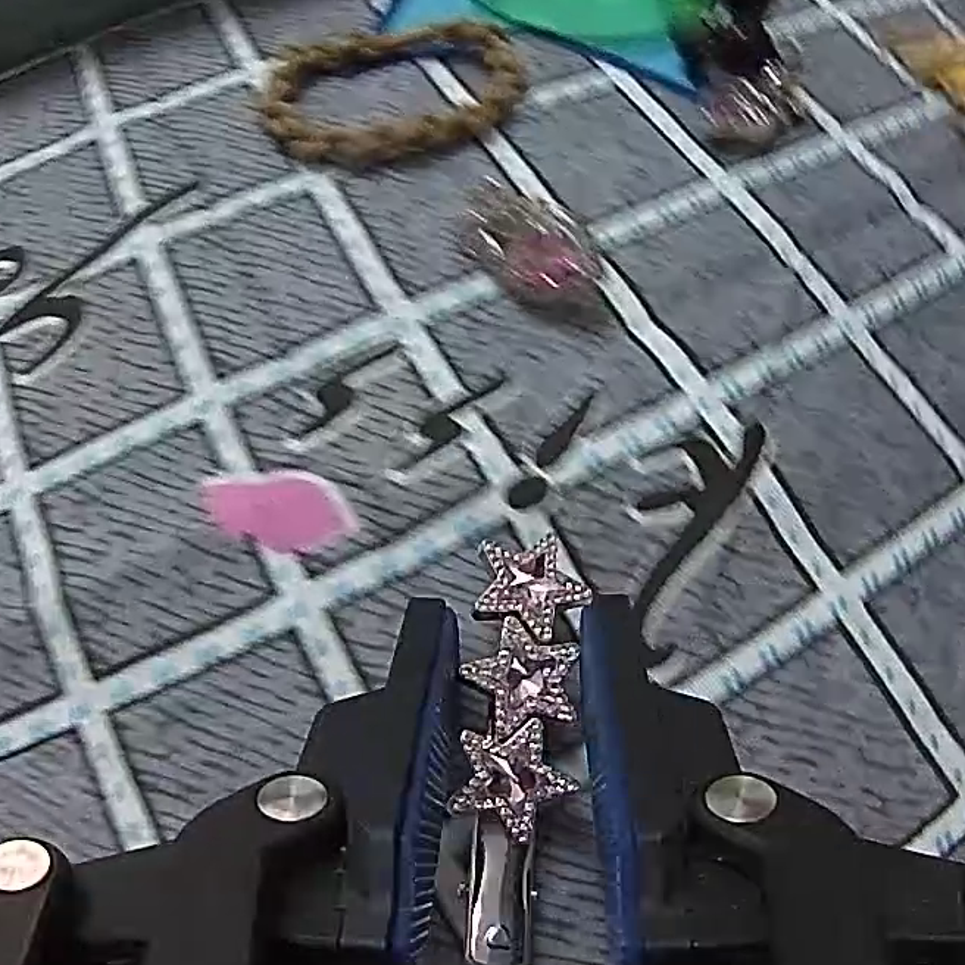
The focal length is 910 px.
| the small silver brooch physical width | 19 millimeters |
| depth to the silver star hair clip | 119 millimeters |
